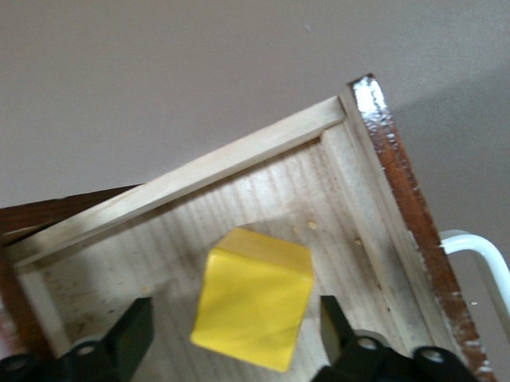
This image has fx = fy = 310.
Q: Tell me if the block would slide into a 2.6 inches opening without touching the sides. Return JSON.
A: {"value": true}
Q: Give the depth of the white handle relative to the camera. Measure in inches. No need to be exact. Return JSON.
A: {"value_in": 6}
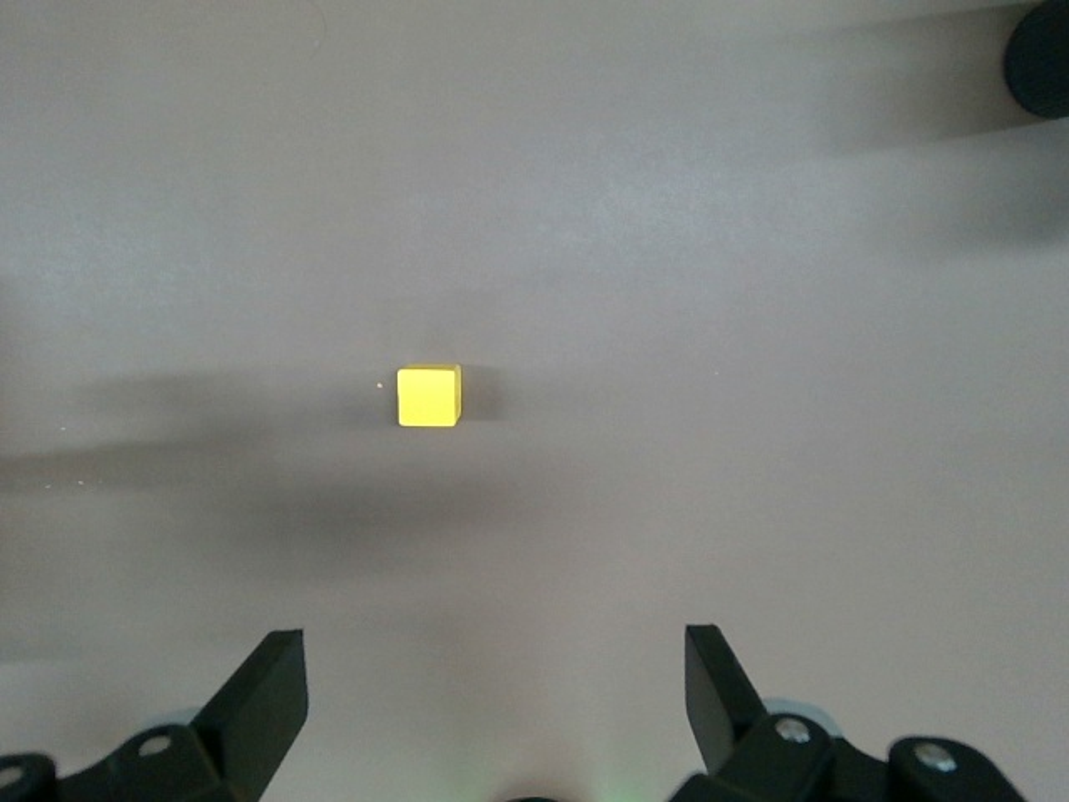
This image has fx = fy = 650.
Q: Tell me if the yellow block would slide into a 5 inches opening without touching the sides. Return JSON.
A: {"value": true}
Q: Give the depth of the yellow block relative to the camera. Measure in inches. No need to be exact. Return JSON.
A: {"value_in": 22}
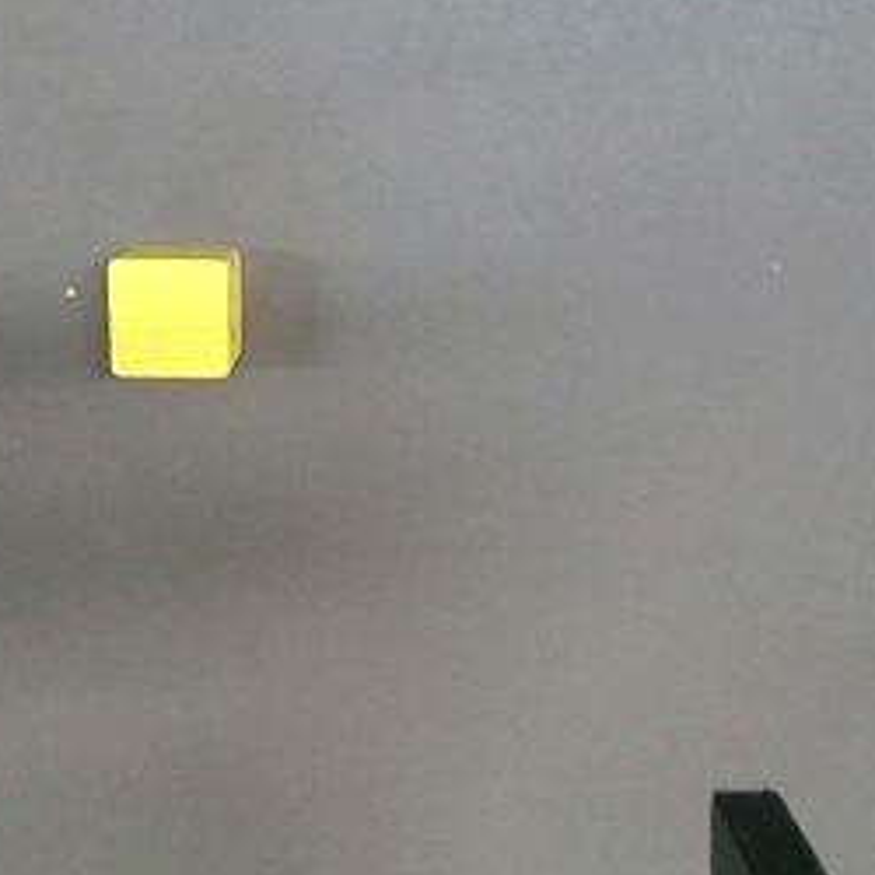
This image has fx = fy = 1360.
Q: Give the depth of the block relative to the camera. Measure in inches. No need to be exact. Return JSON.
A: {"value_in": 22}
